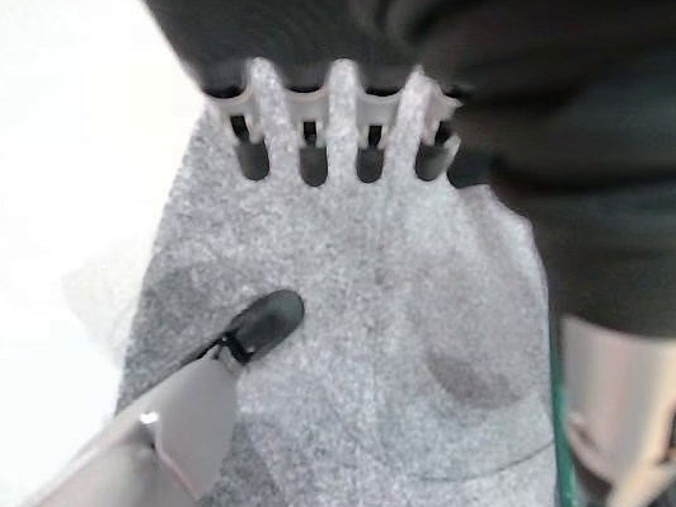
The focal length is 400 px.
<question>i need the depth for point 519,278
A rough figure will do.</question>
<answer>Roughly 67 cm.</answer>
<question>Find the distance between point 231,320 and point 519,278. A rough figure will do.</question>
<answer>Roughly 47 cm.</answer>
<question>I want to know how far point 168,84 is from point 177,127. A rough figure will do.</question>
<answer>Roughly 7 cm.</answer>
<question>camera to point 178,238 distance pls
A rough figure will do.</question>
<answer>Roughly 59 cm.</answer>
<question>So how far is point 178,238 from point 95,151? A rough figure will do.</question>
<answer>Roughly 17 cm.</answer>
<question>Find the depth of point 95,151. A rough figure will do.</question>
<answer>Roughly 59 cm.</answer>
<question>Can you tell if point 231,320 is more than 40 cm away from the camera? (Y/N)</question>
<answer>Y.</answer>
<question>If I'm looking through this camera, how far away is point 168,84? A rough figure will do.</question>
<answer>Roughly 61 cm.</answer>
